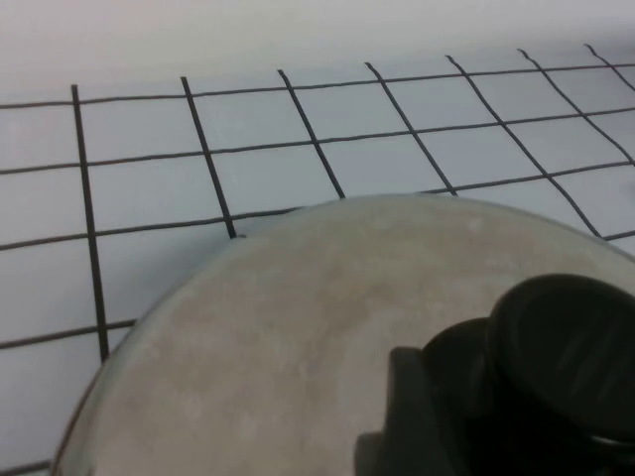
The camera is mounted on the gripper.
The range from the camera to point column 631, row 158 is 0.32m.
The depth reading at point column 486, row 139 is 0.32m.
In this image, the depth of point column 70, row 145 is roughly 0.28m.
